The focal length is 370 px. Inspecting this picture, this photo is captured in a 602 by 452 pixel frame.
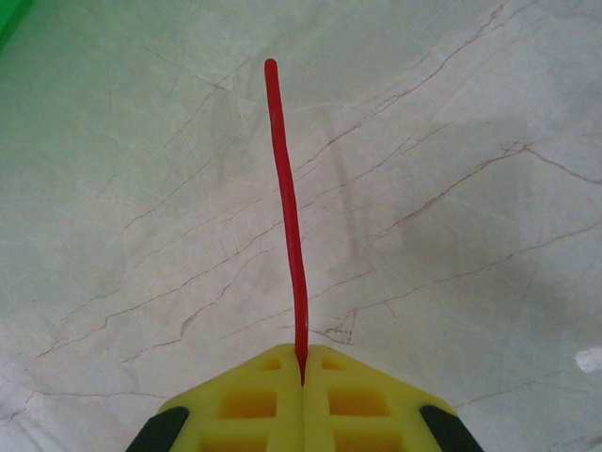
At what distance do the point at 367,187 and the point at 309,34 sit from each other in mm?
42

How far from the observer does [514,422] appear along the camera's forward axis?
0.292ft

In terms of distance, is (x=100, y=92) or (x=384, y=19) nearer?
(x=384, y=19)

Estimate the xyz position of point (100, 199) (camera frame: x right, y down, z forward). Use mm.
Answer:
(-69, -10, 129)

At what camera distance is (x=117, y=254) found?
0.425 ft

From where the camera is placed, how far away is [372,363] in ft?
0.329

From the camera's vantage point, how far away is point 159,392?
132mm

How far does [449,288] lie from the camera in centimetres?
9.0

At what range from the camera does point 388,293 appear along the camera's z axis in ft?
0.315

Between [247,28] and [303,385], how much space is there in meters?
0.090

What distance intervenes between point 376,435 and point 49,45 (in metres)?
0.154

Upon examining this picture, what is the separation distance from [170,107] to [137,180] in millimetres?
27

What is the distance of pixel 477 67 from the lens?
3.20 inches

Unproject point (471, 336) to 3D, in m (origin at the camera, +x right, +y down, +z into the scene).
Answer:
(0.043, 0.027, 0.090)

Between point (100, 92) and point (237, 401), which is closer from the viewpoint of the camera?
point (237, 401)

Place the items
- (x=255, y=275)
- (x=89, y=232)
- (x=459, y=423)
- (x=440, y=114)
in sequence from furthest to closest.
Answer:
(x=89, y=232)
(x=255, y=275)
(x=440, y=114)
(x=459, y=423)

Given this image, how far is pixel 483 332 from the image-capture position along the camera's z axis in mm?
89

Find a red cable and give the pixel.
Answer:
[287, 207]
